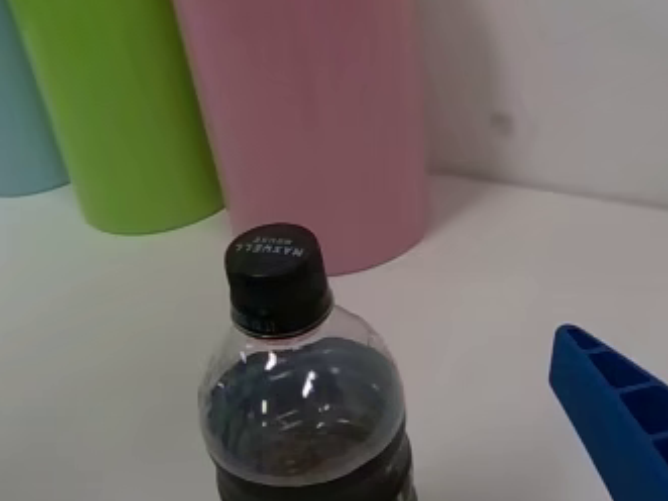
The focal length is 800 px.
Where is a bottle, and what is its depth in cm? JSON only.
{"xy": [311, 471], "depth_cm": 23.9}
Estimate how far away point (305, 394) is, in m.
0.242
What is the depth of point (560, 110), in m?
0.554
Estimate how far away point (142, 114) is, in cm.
58.6
